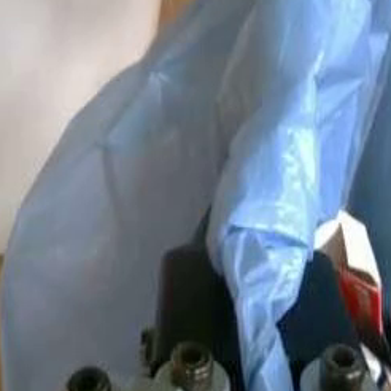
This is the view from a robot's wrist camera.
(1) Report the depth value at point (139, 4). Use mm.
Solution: 402 millimeters, roughly.
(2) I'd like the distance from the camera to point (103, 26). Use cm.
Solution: I'd estimate 38 centimeters.
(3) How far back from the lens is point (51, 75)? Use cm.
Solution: Maybe 37 centimeters.
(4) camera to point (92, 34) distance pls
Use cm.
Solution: It's 37 centimeters away.
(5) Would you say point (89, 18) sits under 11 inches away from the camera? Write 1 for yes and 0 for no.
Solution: 0
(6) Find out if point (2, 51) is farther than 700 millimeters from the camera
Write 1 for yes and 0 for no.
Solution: 0
